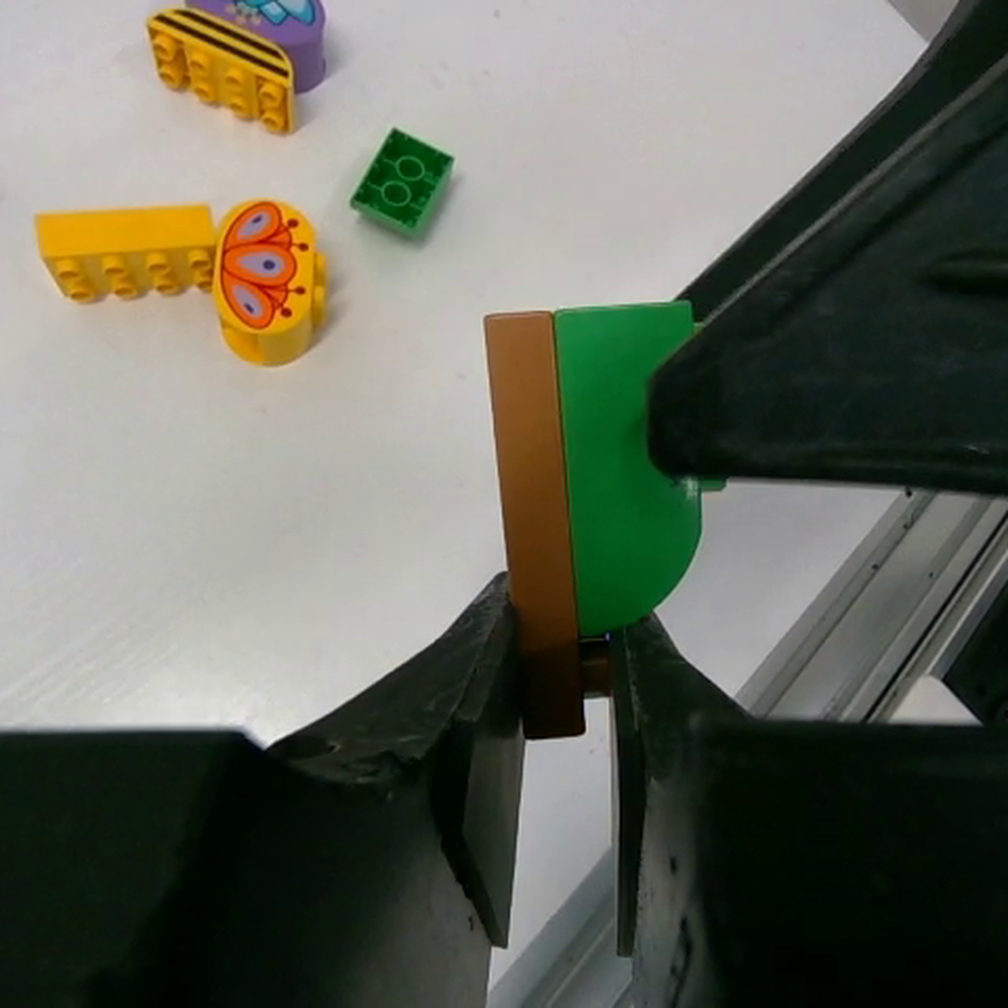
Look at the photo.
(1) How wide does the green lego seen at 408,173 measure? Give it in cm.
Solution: Approximately 3.3 cm
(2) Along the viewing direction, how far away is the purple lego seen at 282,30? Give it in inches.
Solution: Approximately 14.6 in
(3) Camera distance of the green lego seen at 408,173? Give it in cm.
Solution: Approximately 39.0 cm
